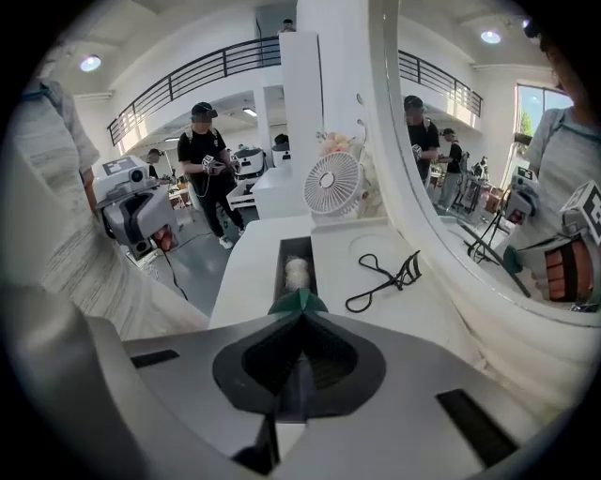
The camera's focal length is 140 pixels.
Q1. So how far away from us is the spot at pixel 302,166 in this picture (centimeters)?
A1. around 100.7 cm

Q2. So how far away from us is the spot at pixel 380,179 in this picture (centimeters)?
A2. around 23.9 cm

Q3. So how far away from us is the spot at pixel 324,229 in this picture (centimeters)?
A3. around 23.7 cm

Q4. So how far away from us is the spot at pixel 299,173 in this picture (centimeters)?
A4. around 104.1 cm

